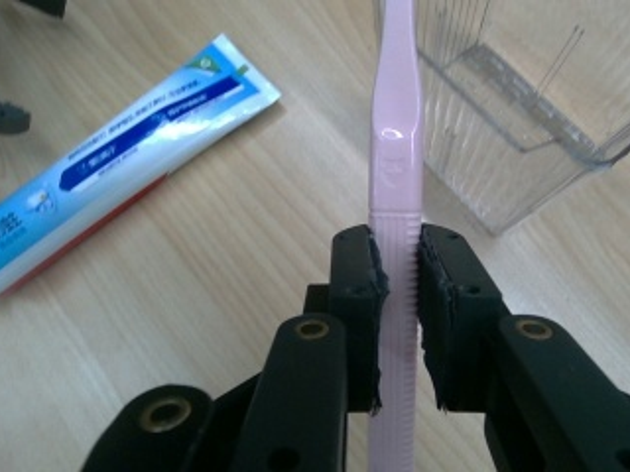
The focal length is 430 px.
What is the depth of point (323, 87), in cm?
25.7
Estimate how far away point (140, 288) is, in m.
0.233
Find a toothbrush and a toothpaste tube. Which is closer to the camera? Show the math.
Toothbrush: pixel (396, 91), depth ≈ 9.1 cm
Toothpaste tube: pixel (215, 93), depth ≈ 24.3 cm
Comparison: 9.1 < 24.3
Closer to the camera: toothbrush
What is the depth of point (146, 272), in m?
0.235
